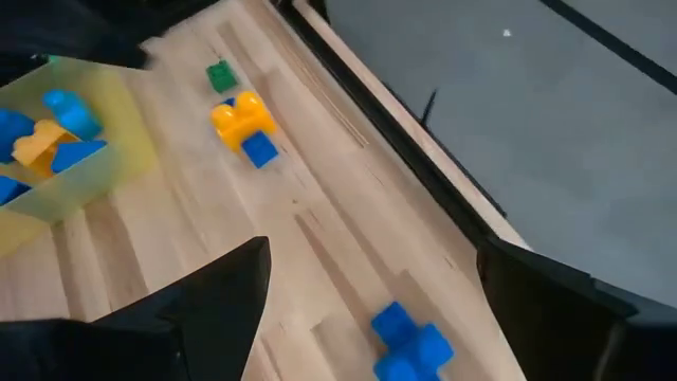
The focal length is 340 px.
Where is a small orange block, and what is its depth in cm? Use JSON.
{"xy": [243, 120], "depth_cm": 40.3}
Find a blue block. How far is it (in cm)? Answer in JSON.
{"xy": [259, 148], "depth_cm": 41.0}
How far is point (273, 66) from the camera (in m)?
0.49
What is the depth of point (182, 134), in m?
0.46
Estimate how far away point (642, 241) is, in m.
1.16
